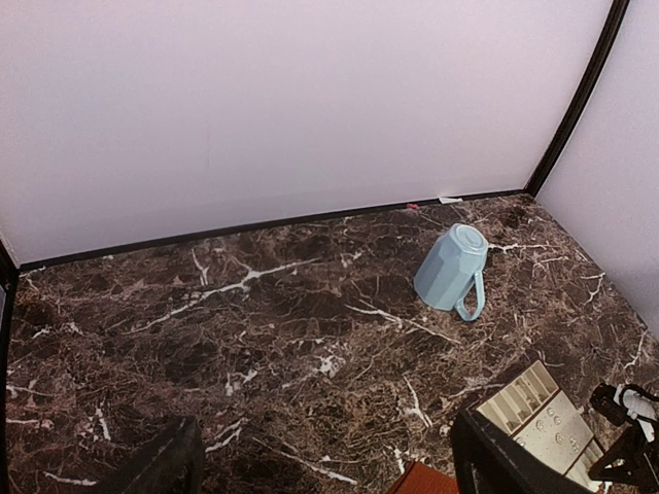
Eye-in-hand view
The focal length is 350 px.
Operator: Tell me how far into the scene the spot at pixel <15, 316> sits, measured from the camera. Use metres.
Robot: 0.344 metres
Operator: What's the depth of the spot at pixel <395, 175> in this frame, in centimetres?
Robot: 63.0 centimetres
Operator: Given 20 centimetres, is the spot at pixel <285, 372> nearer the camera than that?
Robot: No
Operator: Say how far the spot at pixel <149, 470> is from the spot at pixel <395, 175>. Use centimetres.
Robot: 62.3 centimetres
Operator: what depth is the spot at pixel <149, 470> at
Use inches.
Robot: 2.4 inches
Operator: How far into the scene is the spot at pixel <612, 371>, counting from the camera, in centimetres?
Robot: 44.6 centimetres
